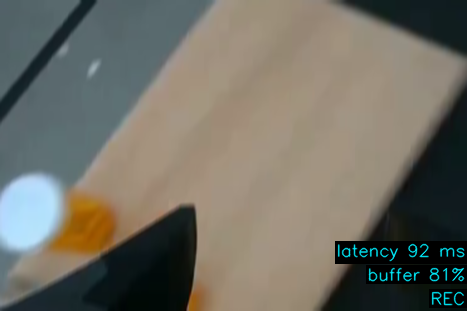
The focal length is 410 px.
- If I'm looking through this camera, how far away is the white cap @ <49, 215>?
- 0.229 m
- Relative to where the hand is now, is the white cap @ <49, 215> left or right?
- Left
